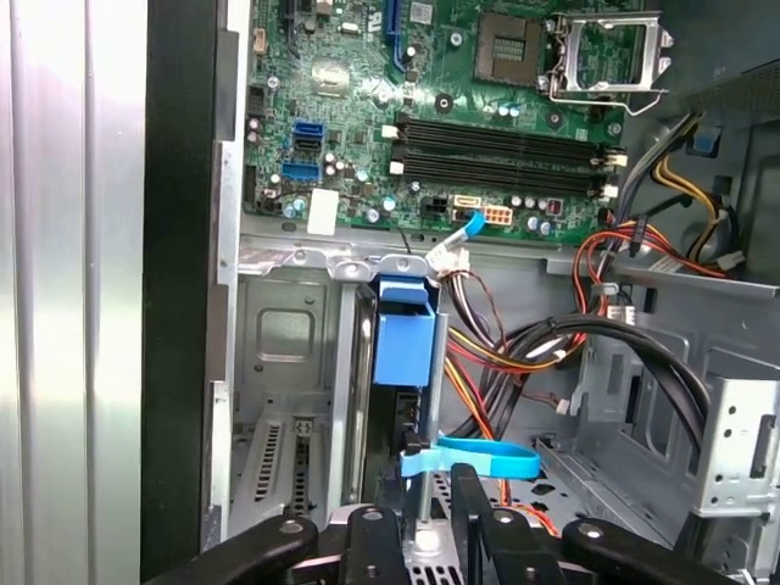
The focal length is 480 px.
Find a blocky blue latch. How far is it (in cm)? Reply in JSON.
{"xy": [407, 317], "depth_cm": 17.6}
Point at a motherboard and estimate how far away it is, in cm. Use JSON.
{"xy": [402, 115], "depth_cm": 28.7}
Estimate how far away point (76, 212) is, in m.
0.299
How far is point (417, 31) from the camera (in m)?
0.298
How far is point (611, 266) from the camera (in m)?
0.321
